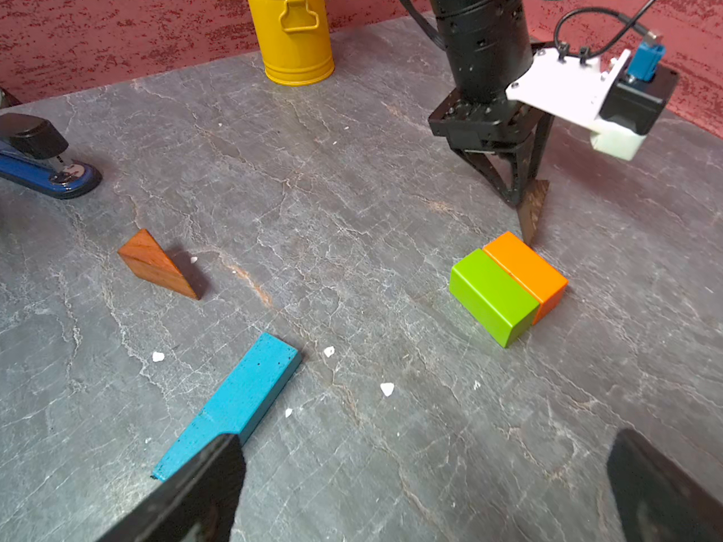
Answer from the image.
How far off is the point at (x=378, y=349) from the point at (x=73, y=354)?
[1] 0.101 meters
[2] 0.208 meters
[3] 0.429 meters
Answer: 2
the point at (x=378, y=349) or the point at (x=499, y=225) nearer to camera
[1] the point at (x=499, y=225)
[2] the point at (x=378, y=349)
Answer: 2
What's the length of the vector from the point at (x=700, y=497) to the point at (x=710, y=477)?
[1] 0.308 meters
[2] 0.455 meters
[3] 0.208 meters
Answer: 3
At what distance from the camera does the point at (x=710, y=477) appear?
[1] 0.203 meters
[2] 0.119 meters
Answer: 1
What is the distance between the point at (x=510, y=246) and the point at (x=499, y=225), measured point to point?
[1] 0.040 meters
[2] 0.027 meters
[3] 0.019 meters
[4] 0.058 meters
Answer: 4
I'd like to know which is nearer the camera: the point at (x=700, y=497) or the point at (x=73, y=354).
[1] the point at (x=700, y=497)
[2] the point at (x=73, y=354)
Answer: 1
